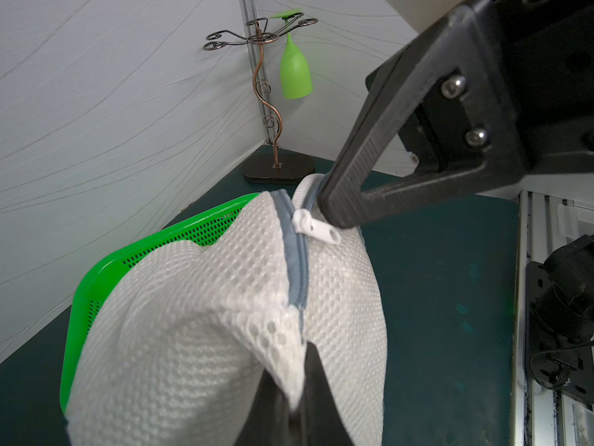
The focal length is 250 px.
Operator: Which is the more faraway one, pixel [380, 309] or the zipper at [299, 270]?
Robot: pixel [380, 309]
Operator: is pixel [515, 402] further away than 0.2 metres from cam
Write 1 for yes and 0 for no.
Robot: 1
